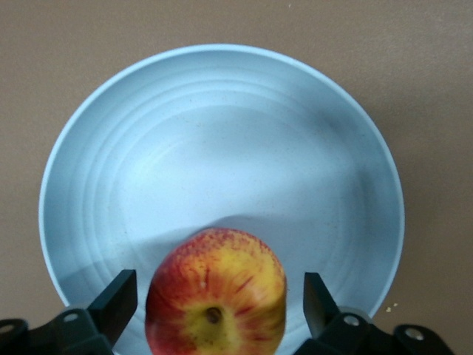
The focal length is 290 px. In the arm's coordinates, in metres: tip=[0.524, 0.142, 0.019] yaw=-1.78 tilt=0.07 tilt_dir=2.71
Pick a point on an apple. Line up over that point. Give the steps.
Apple: pixel (216, 293)
Where the gripper would land: (220, 289)
Error right in the image ≈ 0.002 m
Error up in the image ≈ 0.020 m
Image right, in the arm's axes = (cos(yaw), sin(yaw)) = (cos(-1.78), sin(-1.78)) = (-0.208, -0.978)
Image up, in the arm's axes = (-sin(yaw), cos(yaw)) = (0.978, -0.208)
Move = error right × image right + error up × image up = 0.002 × (-0.208, -0.978) + 0.020 × (0.978, -0.208) = (0.019, -0.006) m
Goal = tip + move = (0.524, 0.142) + (0.019, -0.006) = (0.543, 0.136) m
Length of the move = √(0.019² + (-0.006)²) = 0.01992 m
Already lined up (within 0.02 m)? 0.01992 < 0.02, so yes
